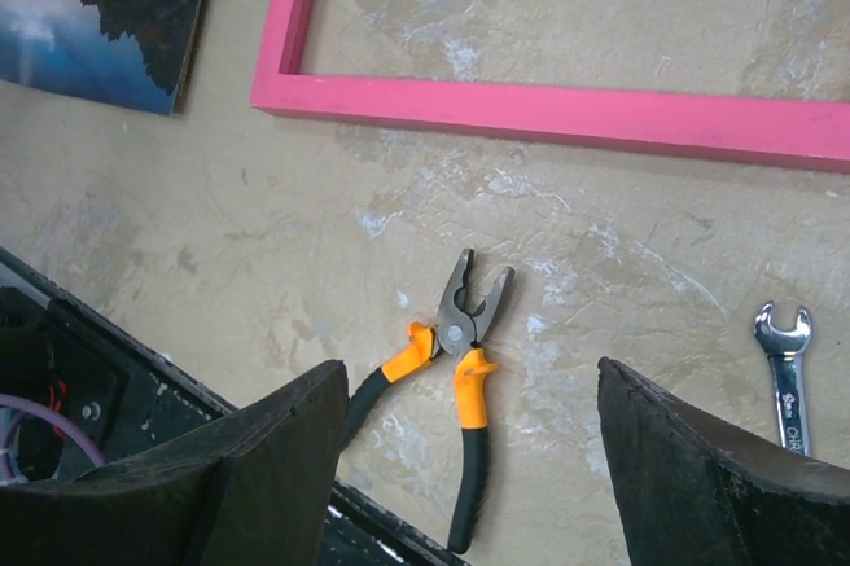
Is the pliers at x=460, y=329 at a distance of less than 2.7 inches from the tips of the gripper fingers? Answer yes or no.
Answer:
no
